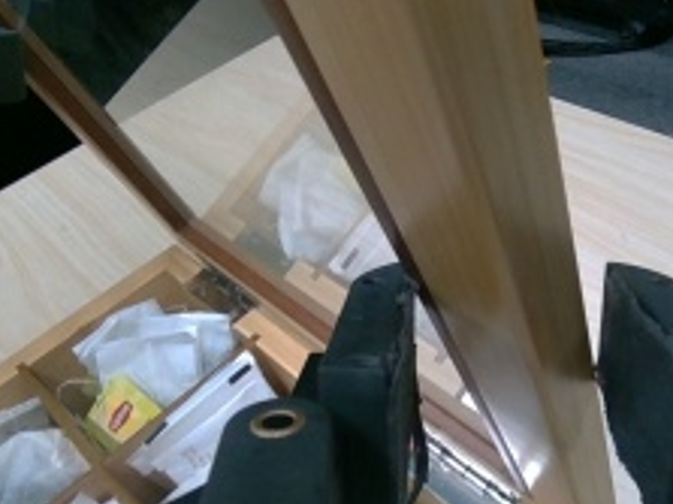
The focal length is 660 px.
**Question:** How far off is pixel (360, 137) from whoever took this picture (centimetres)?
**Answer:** 8.0

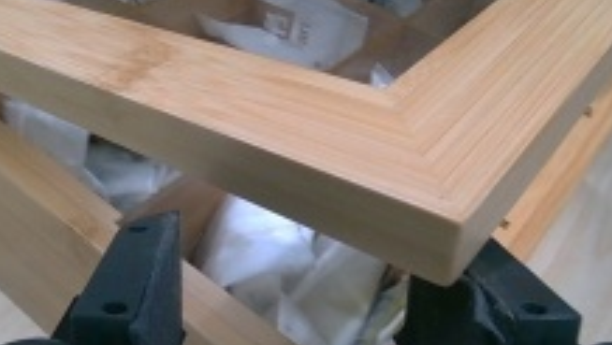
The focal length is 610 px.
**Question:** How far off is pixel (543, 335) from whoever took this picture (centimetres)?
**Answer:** 7.2

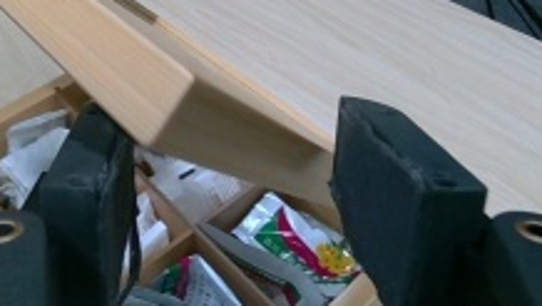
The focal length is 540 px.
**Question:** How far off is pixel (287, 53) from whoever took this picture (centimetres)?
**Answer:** 47.1

